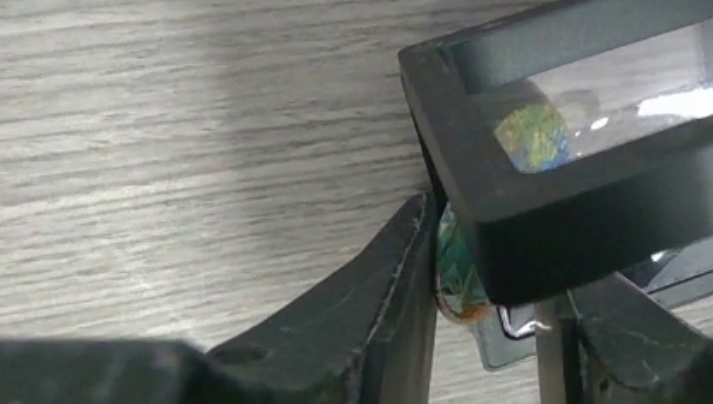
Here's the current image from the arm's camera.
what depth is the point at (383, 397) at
8.5 cm
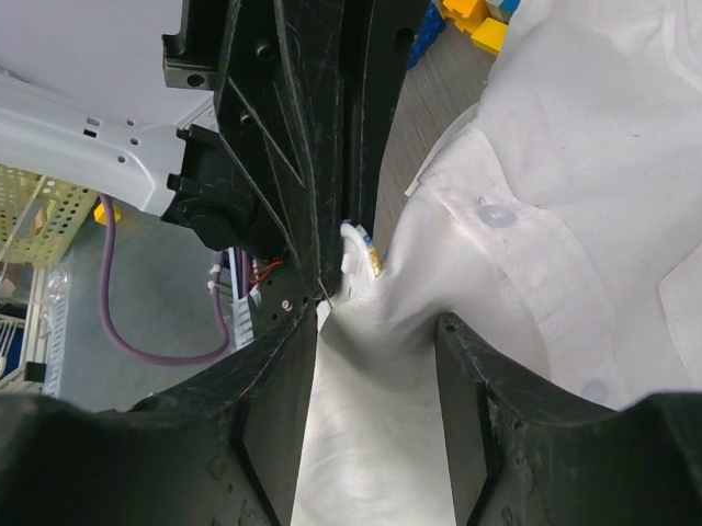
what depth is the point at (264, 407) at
8.3 cm
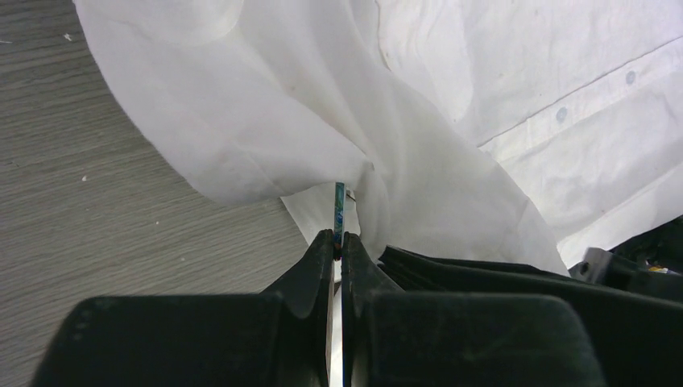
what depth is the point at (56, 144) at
18.3 cm
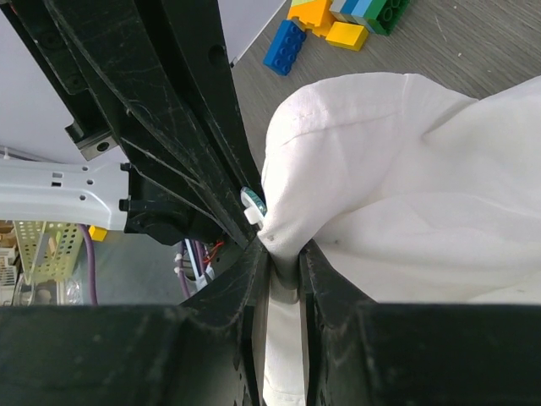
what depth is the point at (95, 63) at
11.8 cm
